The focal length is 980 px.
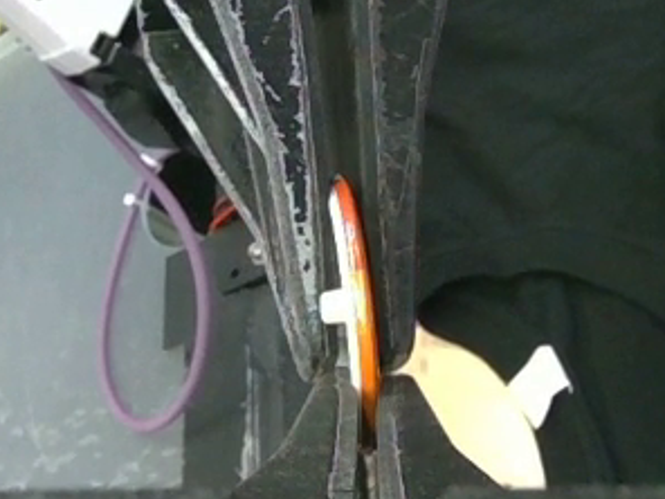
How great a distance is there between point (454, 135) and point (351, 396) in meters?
0.413

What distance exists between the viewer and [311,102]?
14.7cm

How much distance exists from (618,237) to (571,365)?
0.201ft

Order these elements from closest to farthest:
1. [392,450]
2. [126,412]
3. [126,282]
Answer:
[392,450]
[126,412]
[126,282]

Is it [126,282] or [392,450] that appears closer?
[392,450]

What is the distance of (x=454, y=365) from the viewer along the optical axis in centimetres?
47.9

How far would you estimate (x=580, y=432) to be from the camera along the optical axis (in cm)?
41.7

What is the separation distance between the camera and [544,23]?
20.49 inches

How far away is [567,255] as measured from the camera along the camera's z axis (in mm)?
449

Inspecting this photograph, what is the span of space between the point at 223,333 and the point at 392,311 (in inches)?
17.05

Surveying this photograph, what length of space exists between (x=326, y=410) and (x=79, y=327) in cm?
56.5

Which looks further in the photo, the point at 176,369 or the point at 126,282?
the point at 126,282

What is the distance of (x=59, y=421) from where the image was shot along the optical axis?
24.92 inches

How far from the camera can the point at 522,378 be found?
17.50 inches

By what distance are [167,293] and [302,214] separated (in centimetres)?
48.3

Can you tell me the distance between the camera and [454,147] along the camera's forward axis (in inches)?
20.65

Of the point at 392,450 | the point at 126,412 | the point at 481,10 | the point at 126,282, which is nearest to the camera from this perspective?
the point at 392,450

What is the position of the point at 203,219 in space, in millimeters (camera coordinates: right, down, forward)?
(-80, -20, 621)

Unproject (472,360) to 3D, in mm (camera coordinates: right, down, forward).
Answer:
(68, 53, 475)

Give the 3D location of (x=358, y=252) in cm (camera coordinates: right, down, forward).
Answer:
(0.4, 0.0, 14.3)

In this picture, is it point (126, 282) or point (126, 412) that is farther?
point (126, 282)

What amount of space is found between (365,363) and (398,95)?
0.040 m

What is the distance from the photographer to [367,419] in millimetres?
124
